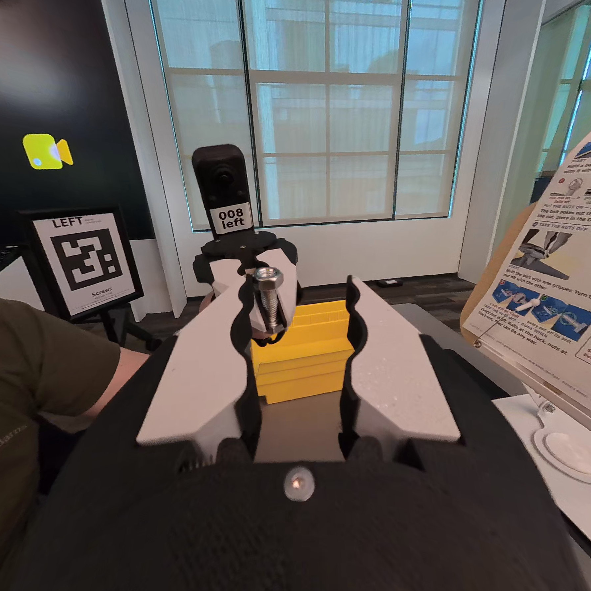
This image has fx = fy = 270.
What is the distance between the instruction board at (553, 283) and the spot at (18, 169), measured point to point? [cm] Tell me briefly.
Roughly 184.8 centimeters in a straight line.
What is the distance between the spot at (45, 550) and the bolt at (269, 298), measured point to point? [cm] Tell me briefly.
Roughly 12.5 centimeters in a straight line.
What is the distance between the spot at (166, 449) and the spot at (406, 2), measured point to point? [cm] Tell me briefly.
Roughly 379.8 centimeters in a straight line.
